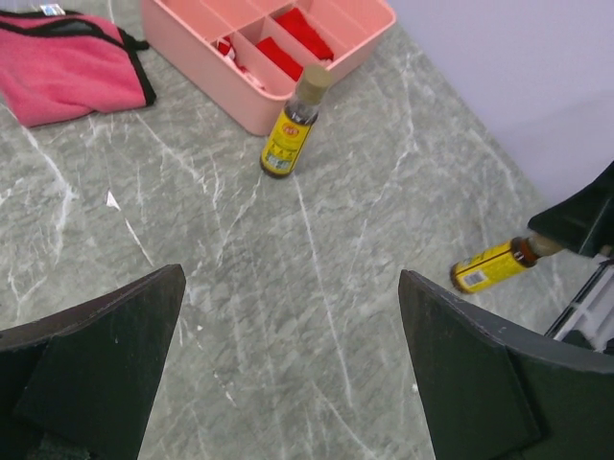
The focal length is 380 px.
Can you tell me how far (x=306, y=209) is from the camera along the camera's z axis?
0.465 m

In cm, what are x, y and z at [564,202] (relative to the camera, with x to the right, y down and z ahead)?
(24.6, -2.8, 35.2)

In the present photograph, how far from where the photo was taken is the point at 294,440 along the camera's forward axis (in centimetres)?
35.5

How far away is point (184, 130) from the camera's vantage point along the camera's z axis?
0.453 meters

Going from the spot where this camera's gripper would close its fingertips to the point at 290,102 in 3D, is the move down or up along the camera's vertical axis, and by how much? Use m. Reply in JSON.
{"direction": "up", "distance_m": 0.147}

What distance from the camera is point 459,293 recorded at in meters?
0.493

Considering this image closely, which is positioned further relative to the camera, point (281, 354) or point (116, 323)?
point (281, 354)

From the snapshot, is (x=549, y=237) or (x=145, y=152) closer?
(x=549, y=237)

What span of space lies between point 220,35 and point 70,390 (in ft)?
1.603

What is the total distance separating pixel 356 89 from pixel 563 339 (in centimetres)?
47.1

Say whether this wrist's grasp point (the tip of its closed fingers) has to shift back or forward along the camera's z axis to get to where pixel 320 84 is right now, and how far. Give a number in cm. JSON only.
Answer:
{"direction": "forward", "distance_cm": 19.7}

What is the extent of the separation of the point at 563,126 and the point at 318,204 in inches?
17.42

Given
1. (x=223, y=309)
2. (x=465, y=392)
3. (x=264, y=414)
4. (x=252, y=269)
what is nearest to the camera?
(x=465, y=392)

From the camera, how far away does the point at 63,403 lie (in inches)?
3.00

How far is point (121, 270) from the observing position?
365 mm

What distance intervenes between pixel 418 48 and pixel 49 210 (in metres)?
0.655

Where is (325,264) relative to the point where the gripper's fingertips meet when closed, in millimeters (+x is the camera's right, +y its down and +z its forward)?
(29, 21, 293)

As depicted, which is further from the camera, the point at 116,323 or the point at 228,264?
the point at 228,264

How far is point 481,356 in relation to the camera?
8.0 centimetres

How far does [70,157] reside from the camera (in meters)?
0.393

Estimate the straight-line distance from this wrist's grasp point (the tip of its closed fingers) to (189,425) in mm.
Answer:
258

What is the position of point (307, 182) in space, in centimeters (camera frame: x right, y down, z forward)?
(0.2, -6.4, 48.3)

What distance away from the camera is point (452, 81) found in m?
0.708

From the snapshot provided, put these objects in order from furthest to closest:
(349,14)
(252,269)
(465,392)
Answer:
(349,14), (252,269), (465,392)

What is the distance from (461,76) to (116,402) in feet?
2.501

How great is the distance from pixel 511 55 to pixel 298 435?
2.142 ft

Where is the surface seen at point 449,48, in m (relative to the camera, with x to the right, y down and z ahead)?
(0.266, -0.340, 0.688)
